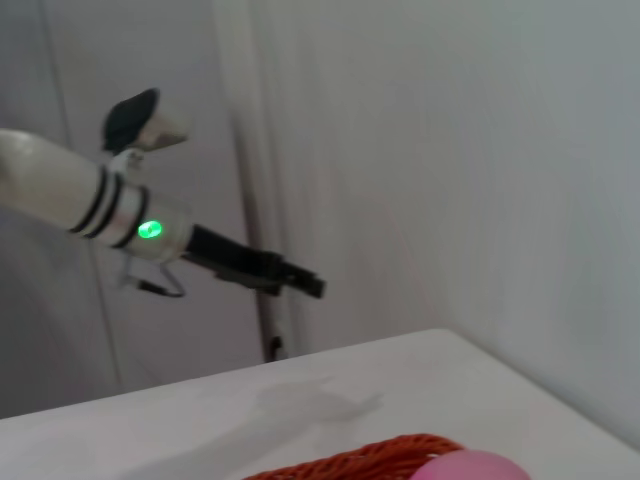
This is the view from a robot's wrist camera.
**Question:** Checking: how far is the surface at (x=13, y=60) from my camera right now in inches? Leave out the unit.
**Answer:** 52.3

**Question:** depth of the surface at (x=365, y=297)
I need it in inches. Leave out the unit.
**Answer:** 39.4

**Question:** Depth ordering question: the surface at (x=249, y=388) in front of the surface at (x=463, y=435) relative to the camera? Yes or no?
**Answer:** no

**Question:** What's the range from the camera to the surface at (x=547, y=433) in inches? Leave out the unit.
**Answer:** 21.4

**Question:** Find the distance between the surface at (x=440, y=53) and the camera. I need it in inches. Leave out the unit.
**Answer:** 27.5

**Question:** please estimate depth for the surface at (x=403, y=124)
I need it in inches. Leave out the unit.
**Answer:** 31.3

